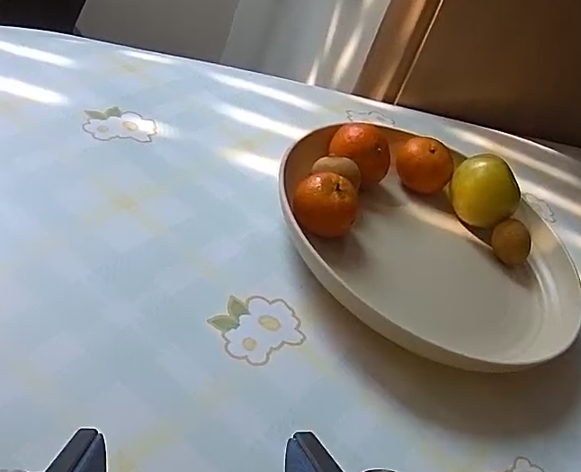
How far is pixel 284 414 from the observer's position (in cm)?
28.0

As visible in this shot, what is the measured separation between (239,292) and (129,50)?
24.5 centimetres

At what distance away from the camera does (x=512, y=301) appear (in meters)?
0.39

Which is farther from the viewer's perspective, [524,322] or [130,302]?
[524,322]

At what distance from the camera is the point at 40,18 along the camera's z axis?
0.78 metres

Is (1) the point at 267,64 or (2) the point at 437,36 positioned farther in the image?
(1) the point at 267,64

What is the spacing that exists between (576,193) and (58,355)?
460 millimetres

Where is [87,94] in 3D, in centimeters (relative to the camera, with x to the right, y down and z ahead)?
(-12.8, -9.3, 41.4)

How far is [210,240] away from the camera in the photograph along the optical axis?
34.5cm

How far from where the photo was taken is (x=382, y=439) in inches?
11.32

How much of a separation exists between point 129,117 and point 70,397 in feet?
0.69

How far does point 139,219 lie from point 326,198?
0.322ft

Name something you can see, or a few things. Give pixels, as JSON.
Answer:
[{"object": "plate", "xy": [475, 349]}]

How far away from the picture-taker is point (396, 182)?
1.452 feet

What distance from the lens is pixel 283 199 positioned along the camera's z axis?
1.133ft

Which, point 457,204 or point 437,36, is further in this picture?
point 437,36

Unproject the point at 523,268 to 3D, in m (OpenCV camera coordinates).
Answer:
(0.152, 0.019, 0.418)

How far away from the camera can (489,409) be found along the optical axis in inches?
12.80
